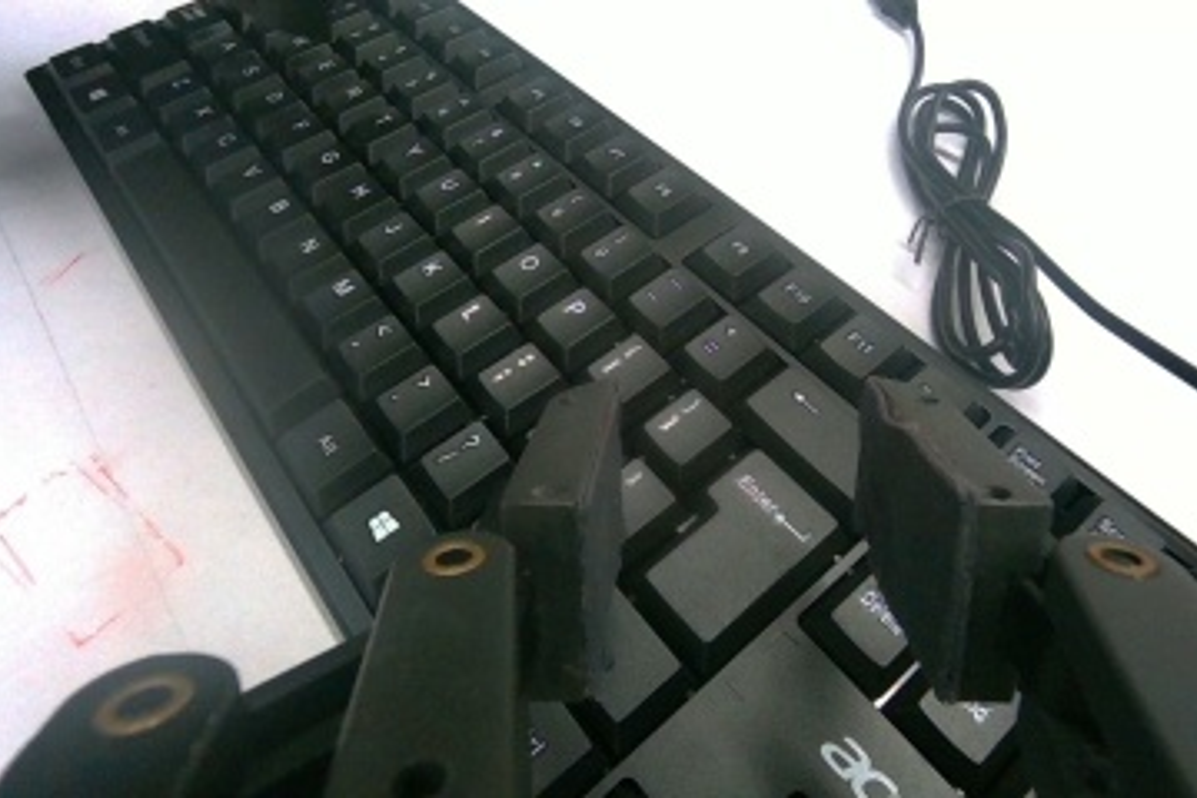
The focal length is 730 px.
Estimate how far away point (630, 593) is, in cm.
13.1
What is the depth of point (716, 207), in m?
0.18
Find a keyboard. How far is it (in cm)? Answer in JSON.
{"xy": [427, 247], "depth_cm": 17.8}
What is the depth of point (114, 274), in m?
0.20
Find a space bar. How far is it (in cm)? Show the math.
Position in the image: (274, 367)
Endpoints: (190, 305), (250, 264)
Span in the image = sqrt((250 - 190)^2 + (305 - 264)^2) = 73 px
Physical span ≈ 1.7 cm
Depth = focal length * physical span / span in the image = 730 * 1.7 / 73 = 17.0 cm
